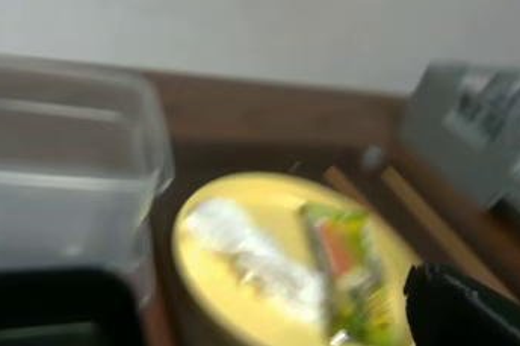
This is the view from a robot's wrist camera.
My fingers need to get to the plate seen at [286, 339]. Left or right, up or down, forward or back, by how much each in centimeters? Answer in a sentence.

Travel 6.1 cm to the right, 19.1 cm down and 14.3 cm forward.

